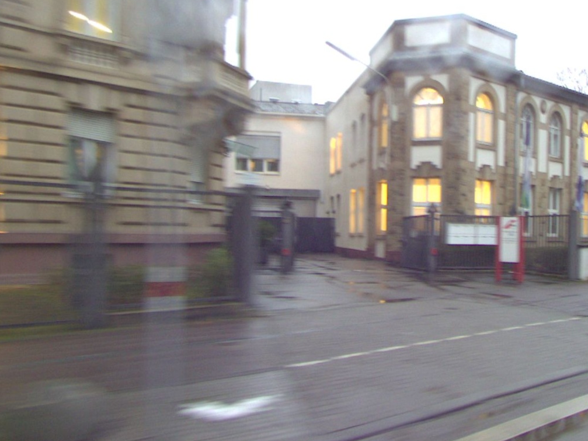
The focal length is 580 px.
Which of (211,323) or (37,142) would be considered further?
(37,142)

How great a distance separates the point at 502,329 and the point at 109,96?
34.1 ft

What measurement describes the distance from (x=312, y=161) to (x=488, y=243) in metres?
20.9

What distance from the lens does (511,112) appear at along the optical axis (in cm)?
2400

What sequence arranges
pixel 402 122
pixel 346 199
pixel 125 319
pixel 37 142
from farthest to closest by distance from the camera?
pixel 346 199, pixel 402 122, pixel 37 142, pixel 125 319

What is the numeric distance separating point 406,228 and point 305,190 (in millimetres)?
18413

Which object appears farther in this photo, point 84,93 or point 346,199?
point 346,199

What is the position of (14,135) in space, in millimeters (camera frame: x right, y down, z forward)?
(-5970, -1752, 13099)

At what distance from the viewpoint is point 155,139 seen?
14.9 metres

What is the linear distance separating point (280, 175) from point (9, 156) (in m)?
26.1

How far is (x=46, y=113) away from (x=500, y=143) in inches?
686

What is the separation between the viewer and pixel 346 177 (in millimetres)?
32340

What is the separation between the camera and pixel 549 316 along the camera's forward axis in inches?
396

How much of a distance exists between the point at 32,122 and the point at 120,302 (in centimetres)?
657

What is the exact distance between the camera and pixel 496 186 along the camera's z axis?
77.6 ft

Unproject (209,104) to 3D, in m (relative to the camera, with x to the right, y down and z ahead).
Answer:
(-2.13, -2.87, 15.18)

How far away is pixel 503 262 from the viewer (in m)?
18.9

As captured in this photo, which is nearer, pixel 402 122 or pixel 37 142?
pixel 37 142

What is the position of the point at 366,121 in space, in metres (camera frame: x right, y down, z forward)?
(3.58, -4.65, 28.10)

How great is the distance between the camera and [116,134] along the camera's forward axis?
572 inches

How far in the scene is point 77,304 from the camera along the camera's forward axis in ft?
27.0

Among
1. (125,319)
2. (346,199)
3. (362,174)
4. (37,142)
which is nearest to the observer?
(125,319)

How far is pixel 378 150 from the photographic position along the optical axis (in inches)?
1024
